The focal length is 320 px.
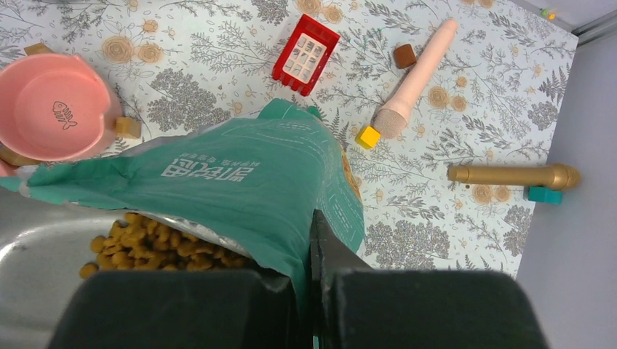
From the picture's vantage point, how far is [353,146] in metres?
0.498

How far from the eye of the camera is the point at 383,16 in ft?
1.707

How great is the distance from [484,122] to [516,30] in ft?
0.630

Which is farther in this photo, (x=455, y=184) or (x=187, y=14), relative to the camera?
(x=455, y=184)

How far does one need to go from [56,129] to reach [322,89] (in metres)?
0.361

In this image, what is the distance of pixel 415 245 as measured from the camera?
1.680ft

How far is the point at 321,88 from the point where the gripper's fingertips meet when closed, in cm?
37.8

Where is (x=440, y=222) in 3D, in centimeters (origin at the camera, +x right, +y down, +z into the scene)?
(21.5, 7.5, 52.4)

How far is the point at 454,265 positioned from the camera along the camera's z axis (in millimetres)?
525

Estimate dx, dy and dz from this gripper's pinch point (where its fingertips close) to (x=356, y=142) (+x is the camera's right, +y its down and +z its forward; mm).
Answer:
(71, -74, 350)

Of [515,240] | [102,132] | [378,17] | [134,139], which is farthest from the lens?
[515,240]

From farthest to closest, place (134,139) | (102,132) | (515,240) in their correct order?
1. (515,240)
2. (134,139)
3. (102,132)

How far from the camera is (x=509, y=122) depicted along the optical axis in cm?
56.2

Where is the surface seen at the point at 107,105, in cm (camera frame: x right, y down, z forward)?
(-24.2, -8.6, 37.0)

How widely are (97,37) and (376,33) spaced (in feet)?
1.355

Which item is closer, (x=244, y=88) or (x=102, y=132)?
(x=102, y=132)

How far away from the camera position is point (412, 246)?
511mm

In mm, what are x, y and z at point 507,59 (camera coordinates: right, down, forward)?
(357, -216, 568)

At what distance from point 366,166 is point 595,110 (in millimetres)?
436

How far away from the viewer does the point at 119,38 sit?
1.424ft

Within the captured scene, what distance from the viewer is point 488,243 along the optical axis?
0.540m

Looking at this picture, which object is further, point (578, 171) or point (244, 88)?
point (578, 171)

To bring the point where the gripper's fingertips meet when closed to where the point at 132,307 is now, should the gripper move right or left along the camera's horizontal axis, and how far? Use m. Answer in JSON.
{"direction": "left", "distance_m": 0.017}

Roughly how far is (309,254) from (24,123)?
0.463 m

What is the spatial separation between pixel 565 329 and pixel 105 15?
825 mm

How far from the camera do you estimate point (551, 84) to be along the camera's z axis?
0.586 meters

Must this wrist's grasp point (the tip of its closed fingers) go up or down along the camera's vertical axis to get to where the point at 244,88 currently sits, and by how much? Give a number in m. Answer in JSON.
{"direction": "up", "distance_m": 0.152}
